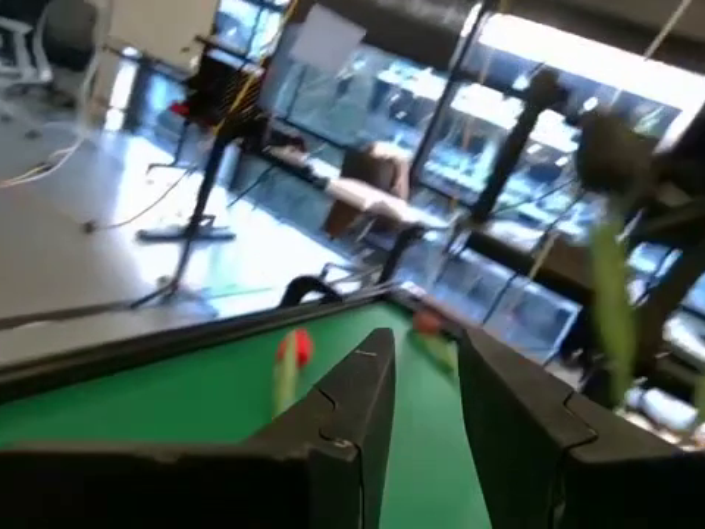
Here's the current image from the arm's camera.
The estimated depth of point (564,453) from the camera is 5.6 cm.
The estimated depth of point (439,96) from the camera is 334.7 cm.
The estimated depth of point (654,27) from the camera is 284.8 cm.
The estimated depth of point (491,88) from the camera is 326.2 cm.
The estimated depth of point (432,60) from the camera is 332.4 cm.
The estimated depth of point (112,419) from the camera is 33.5 cm.
